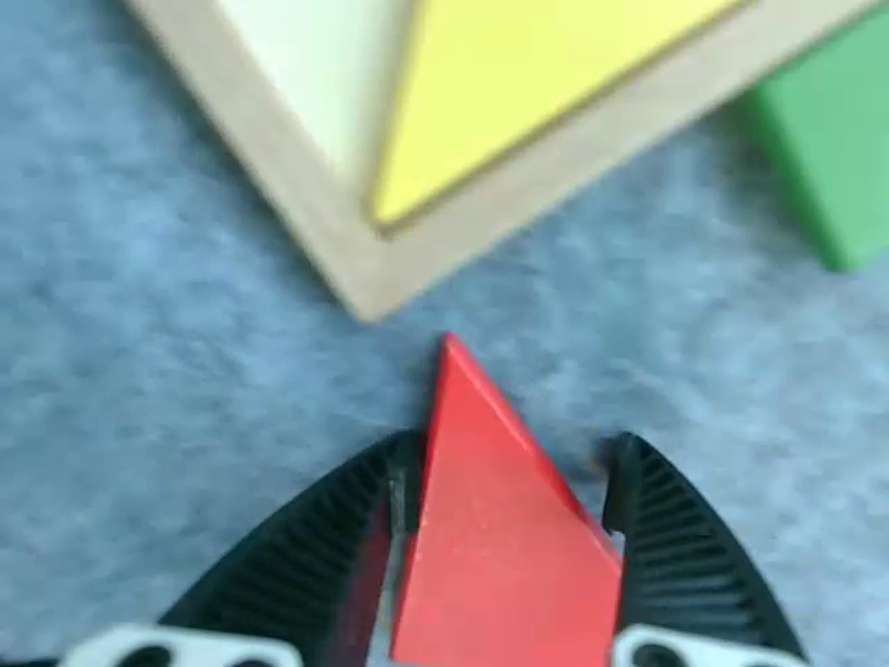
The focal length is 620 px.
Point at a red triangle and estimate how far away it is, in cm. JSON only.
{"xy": [514, 573], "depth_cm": 11.5}
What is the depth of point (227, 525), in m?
0.120
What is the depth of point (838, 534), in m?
0.127
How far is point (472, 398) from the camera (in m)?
0.106
